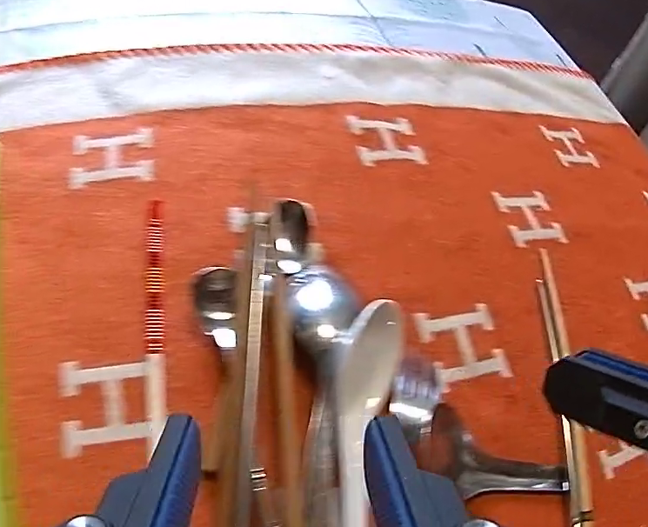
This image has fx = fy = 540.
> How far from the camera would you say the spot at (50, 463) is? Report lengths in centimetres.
19 centimetres
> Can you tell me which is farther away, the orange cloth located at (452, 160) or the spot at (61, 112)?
the orange cloth located at (452, 160)
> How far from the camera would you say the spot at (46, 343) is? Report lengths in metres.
0.22 metres
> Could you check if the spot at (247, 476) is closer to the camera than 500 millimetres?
yes
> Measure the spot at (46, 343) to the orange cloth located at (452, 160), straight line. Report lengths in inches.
11 inches
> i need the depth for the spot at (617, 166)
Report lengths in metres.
0.41 metres
